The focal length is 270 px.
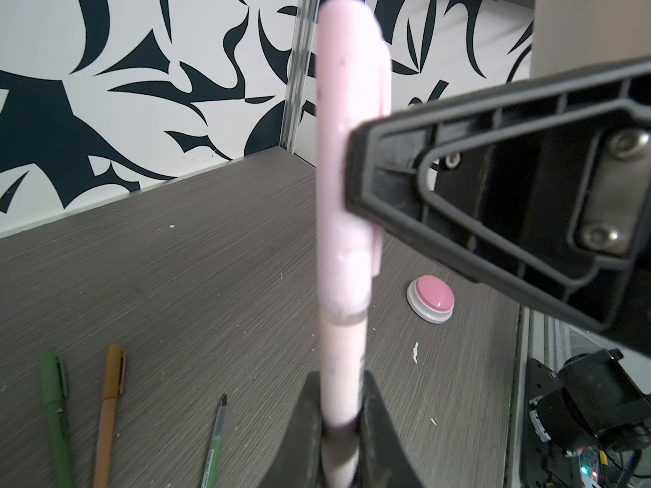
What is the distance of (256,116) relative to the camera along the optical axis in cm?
71.3

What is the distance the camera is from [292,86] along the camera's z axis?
0.737 m

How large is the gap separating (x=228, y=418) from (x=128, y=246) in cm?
29.9

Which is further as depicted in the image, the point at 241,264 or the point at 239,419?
the point at 241,264

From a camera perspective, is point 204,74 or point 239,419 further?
point 204,74

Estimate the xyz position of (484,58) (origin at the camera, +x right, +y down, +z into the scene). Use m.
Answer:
(0.301, -0.328, 0.490)

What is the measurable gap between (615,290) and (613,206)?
0.068 feet

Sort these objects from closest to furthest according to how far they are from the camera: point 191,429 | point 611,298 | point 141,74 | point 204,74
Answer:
point 611,298 → point 191,429 → point 141,74 → point 204,74

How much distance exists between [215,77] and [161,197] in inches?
10.17

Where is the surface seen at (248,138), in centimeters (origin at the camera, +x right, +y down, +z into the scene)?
(-20.2, -26.5, 72.8)

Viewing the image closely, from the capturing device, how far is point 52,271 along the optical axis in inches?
15.39

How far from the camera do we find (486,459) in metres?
0.350

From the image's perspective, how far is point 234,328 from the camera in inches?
15.45

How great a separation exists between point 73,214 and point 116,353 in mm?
270

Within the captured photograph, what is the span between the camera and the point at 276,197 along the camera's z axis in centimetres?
62.6

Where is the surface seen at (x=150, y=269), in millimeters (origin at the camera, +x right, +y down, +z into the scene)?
(-263, 35, 427)

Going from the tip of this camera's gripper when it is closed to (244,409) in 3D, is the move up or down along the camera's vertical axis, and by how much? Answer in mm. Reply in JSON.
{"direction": "down", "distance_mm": 132}

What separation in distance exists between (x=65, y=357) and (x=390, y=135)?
432 millimetres

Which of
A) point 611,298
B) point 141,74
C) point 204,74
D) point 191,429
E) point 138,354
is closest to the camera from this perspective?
point 611,298

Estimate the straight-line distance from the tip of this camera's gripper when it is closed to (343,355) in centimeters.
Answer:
3.9

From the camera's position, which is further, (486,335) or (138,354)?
(486,335)

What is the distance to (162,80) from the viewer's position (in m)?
0.497

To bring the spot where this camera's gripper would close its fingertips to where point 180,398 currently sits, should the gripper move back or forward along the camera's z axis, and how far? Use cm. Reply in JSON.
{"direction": "forward", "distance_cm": 22.7}

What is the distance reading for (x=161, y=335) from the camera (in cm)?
36.5

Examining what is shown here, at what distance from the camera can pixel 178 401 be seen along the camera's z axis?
12.61 inches

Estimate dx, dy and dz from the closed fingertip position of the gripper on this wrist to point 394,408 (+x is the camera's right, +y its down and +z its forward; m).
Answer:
(0.090, 0.157, 0.273)
